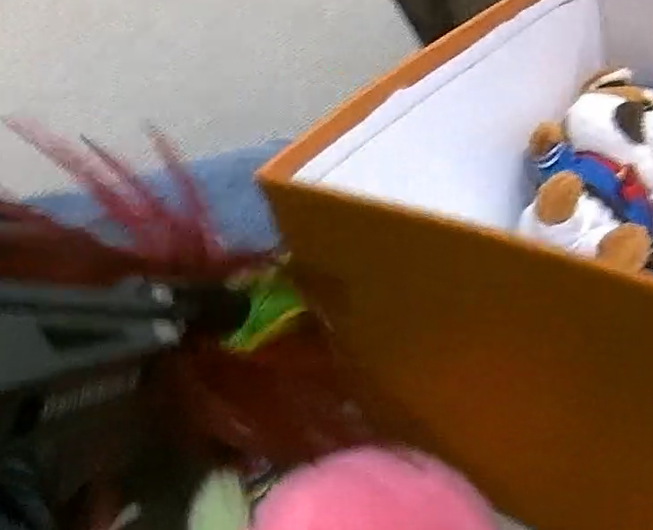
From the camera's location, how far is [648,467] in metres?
0.137

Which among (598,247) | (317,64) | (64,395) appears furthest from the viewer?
(317,64)

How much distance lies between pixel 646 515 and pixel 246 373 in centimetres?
12.4

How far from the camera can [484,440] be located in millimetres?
186

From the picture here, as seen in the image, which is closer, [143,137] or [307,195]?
[307,195]

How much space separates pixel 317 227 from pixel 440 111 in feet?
0.254

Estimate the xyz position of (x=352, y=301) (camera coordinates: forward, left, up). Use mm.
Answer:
(188, -7, -10)

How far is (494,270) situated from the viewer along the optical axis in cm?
13.7

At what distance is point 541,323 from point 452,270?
0.023 metres

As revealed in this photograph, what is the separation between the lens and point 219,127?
0.373 meters

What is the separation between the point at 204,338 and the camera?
7.89 inches

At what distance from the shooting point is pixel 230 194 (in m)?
0.270

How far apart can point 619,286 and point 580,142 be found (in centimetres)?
16.8

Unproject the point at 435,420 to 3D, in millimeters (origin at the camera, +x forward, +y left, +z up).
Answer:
(197, -33, -46)

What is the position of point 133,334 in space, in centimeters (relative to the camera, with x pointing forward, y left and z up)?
(15.7, 4.7, -1.5)

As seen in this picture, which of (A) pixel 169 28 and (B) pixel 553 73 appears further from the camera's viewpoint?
(A) pixel 169 28

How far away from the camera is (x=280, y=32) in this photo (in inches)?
15.31

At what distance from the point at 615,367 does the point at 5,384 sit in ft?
0.395

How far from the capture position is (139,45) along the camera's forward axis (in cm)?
35.8

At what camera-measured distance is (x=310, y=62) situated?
397 millimetres

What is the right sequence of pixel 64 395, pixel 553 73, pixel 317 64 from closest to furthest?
pixel 64 395 → pixel 553 73 → pixel 317 64

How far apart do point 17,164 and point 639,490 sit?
323 mm
